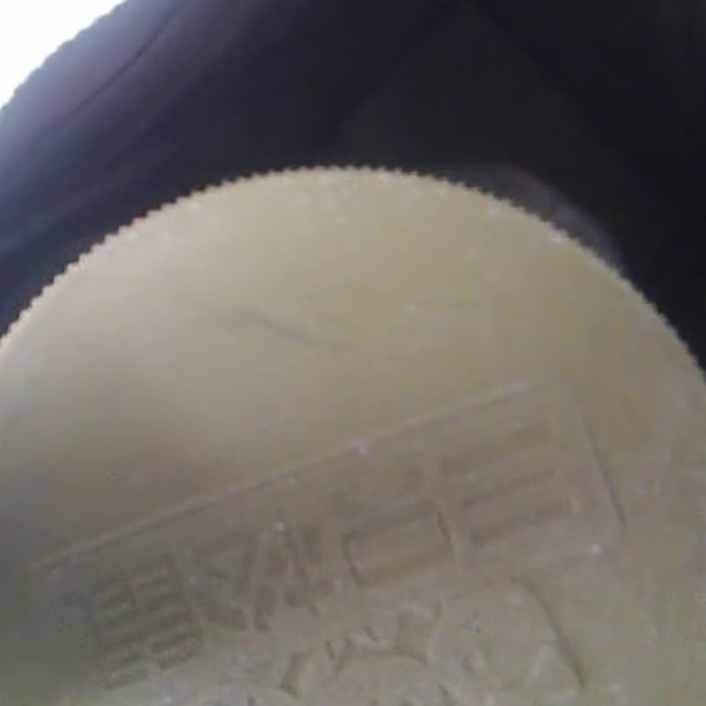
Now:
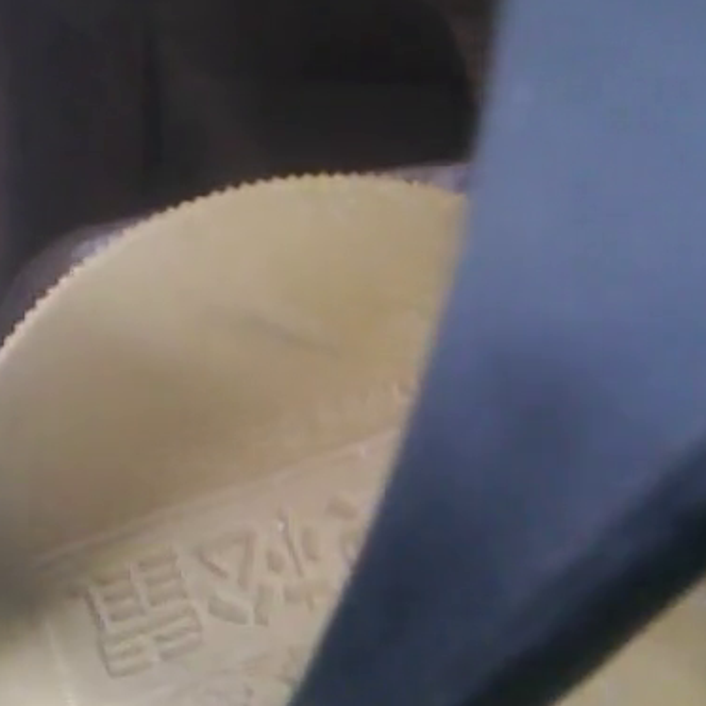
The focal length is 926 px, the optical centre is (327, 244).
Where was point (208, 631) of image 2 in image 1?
moved
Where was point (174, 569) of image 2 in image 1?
moved
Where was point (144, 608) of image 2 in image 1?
moved
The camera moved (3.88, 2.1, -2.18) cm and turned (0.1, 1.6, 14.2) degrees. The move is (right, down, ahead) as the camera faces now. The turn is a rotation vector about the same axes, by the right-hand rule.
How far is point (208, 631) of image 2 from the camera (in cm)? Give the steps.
Match in image 1: it moved, so can't triangulate
Estimated depth: about 9.3 cm
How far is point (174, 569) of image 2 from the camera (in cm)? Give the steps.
Match in image 1: it moved, so can't triangulate
Estimated depth: about 9.4 cm
